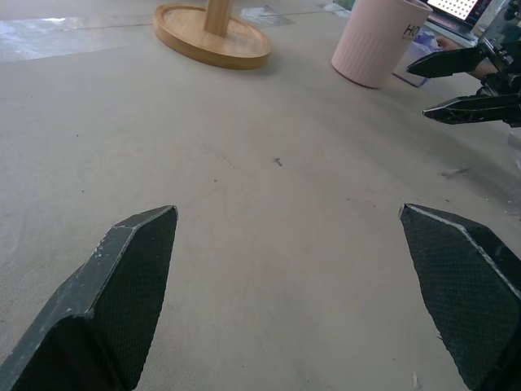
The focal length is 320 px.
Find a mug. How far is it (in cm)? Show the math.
Position in the image: (376, 40)
Opposite edges: (349, 18), (404, 53)
Apparent span = √((404 - 349)² + (53 - 18)²) = 65 px
True span ≈ 7.5 cm
Distance = focal length × true span / apparent span = 320 × 7.5 / 65 = 36.9 cm
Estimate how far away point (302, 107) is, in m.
0.307
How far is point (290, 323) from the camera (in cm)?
14.7
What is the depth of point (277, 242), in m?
0.179
